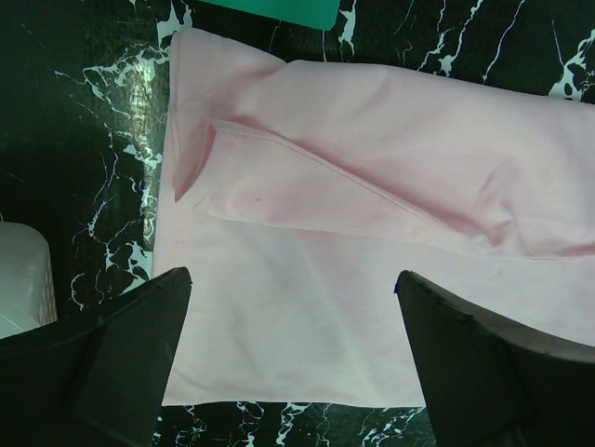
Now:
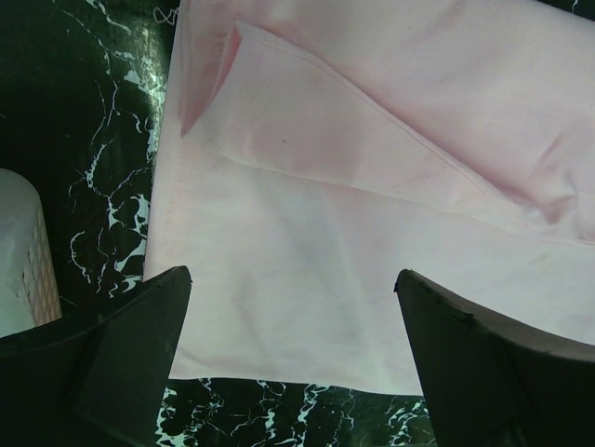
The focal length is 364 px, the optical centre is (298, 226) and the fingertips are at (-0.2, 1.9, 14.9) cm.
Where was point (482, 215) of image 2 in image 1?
[435, 243]
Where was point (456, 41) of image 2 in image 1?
[389, 111]
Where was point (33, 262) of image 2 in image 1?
[44, 301]
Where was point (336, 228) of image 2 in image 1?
[311, 264]
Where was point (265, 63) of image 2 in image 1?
[236, 147]
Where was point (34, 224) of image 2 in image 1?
[45, 269]
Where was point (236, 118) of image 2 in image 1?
[218, 187]
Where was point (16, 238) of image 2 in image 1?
[34, 282]
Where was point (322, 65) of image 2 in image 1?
[282, 141]
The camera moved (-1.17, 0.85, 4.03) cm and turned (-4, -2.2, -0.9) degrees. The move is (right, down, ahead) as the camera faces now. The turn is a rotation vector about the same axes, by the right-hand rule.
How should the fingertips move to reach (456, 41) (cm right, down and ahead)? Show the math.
Match in image 1: (389, 111)
Lens distortion: small
Without the rotation = (389, 111) rotated by (4, 2.2, 0.9) degrees = (409, 83)
Parallax in x = 409 - 456 = -47 px
Pixels from centre = 409 - 298 = 111 px
Depth = (focal length × move right - pixels from centre × move ahead) / parallax = (364 × (-1.17) - 111 × 4.03) / (-47) = (-425.88 - 447.33) / (-47) = -873.21 / (-47) = 18.6 cm
Right of the camera = (x - centre x) × depth / focal length = (456 - 298) × 18.6 / 364 = 8.1 cm
Down from the camera = (y - centre y) × depth / focal length = (41 - 226) × 18.6 / 364 = -9.5 cm
Offset = (right, down, depth) - fingertips = (8.1, -9.5, 18.6) - (-0.2, 1.9, 14.9) = (8.3, -11.4, 3.7) cm
Is that point where the fingertips would close? no
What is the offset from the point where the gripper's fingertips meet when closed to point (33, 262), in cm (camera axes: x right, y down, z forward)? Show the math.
Match in image 1: (44, 301)
Lens distortion: small
Without the rotation = (44, 301) rotated by (4, 2.2, 0.9) degrees = (66, 270)
Parallax in x = 66 - 33 = 33 px
Pixels from centre = 66 - 298 = -232 px
Depth = (focal length × move right - pixels from centre × move ahead) / parallax = (364 × (-1.17) - (-232) × 4.03) / 33 = (-425.88 - (-934.96)) / 33 = 509.08 / 33 = 15.4 cm
Right of the camera ≈ -11.4 cm
Down from the camera ≈ 1.5 cm
Offset = (right, down, depth) - fingertips = (-11.4, 1.5, 15.4) - (-0.2, 1.9, 14.9) = (-11.2, -0.4, 0.5) cm
Is that point where the fingertips would close? no
